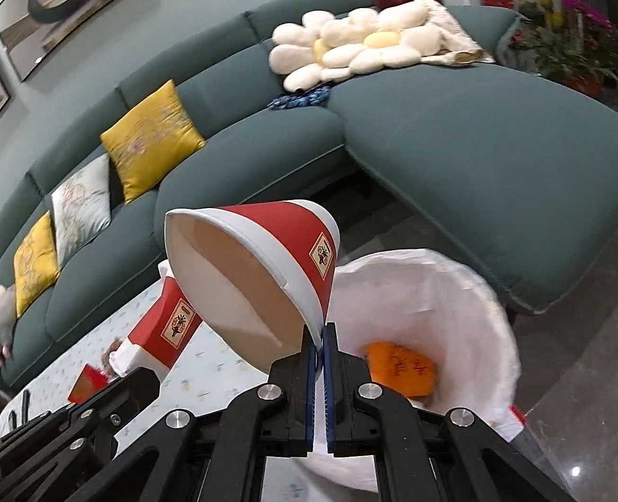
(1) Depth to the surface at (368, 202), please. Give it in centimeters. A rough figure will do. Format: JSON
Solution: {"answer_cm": 114}
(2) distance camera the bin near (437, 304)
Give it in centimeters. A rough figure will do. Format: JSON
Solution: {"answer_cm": 34}
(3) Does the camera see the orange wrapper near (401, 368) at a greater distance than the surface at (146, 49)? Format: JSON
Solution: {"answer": false}
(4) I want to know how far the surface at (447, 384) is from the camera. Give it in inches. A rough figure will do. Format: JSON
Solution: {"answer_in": 15}
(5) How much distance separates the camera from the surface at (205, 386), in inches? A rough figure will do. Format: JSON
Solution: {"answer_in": 13}
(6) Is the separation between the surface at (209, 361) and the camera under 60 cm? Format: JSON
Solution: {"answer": true}
